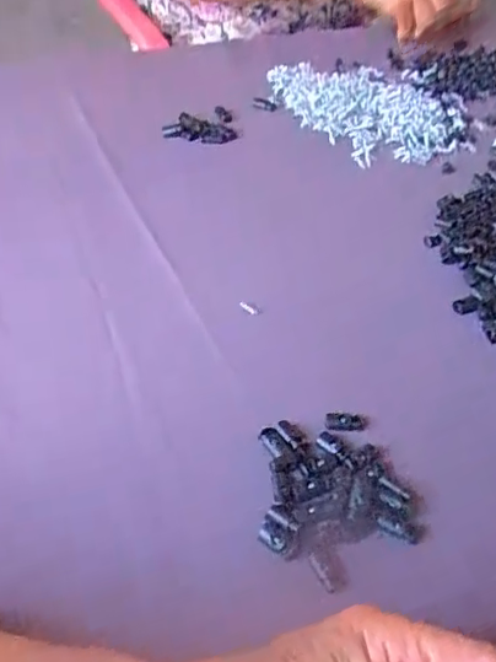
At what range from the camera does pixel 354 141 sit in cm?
65.2

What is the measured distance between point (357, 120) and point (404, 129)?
46 millimetres

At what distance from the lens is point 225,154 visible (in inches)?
25.98

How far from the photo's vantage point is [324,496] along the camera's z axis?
0.36 m

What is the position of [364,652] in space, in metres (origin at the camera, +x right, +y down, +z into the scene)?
(0.040, 0.112, 0.235)

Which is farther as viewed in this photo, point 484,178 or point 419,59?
point 419,59

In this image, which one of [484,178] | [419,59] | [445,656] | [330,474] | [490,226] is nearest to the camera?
[445,656]

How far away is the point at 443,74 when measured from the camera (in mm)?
757

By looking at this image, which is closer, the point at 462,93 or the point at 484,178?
the point at 484,178

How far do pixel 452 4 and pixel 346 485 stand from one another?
0.68 m

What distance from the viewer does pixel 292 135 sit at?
0.67 metres

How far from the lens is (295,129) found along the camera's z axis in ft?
2.20

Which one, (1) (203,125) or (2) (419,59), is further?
(2) (419,59)

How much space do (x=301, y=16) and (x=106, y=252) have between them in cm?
54.6

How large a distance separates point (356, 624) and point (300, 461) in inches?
5.60

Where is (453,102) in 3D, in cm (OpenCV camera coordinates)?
(21.5, -23.8, 71.2)

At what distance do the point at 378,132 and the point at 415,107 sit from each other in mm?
64

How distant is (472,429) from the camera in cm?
44.6

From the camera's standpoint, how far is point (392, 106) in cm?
70.0

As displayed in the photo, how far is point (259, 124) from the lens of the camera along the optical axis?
0.68 metres

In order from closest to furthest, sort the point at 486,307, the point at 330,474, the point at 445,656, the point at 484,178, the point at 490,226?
1. the point at 445,656
2. the point at 330,474
3. the point at 486,307
4. the point at 490,226
5. the point at 484,178

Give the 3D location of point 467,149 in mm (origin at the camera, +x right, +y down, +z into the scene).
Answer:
(210, -174, 654)

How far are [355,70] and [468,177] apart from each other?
23.1 centimetres
